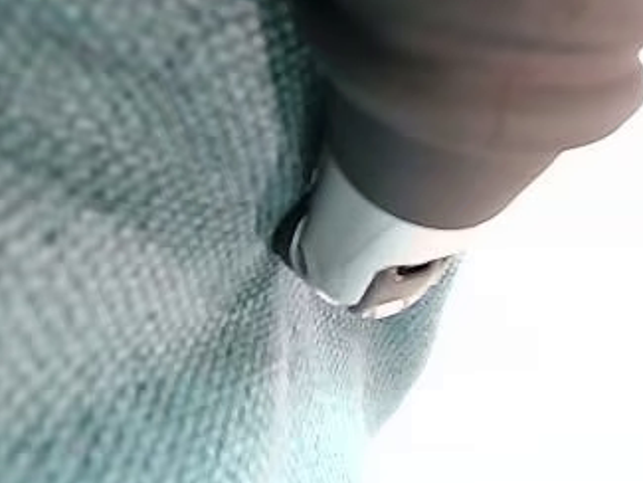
- 3D distance between the point at column 50, row 220 and the point at column 503, row 54: 6 centimeters
- estimated 3D distance, the point at column 224, row 62 to the point at column 357, row 121: 2 centimeters
- the point at column 137, row 315 depth (from camera): 9 centimeters
- distance from camera to the point at column 91, row 337: 8 centimeters
- the point at column 347, row 293 range from camera: 9 centimeters
- the point at column 503, row 54 depth value: 7 centimeters
